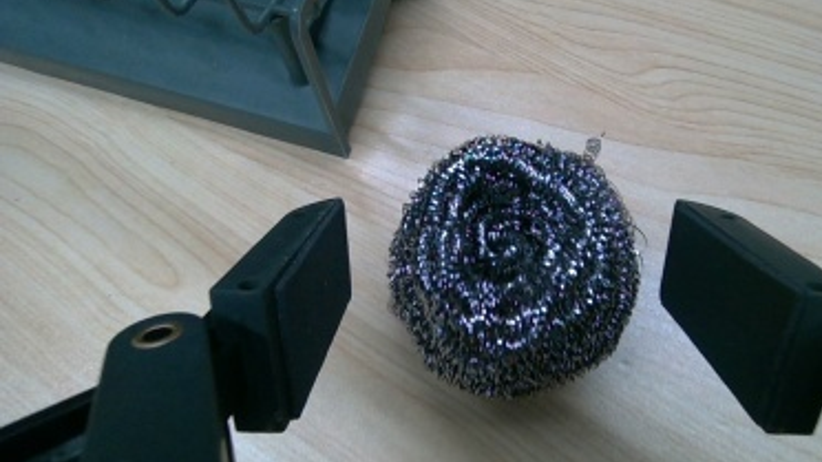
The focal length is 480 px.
To grasp the silvery steel-wool scouring ball @ (515, 255), what opening width is needed?
Around 5.7 centimeters.

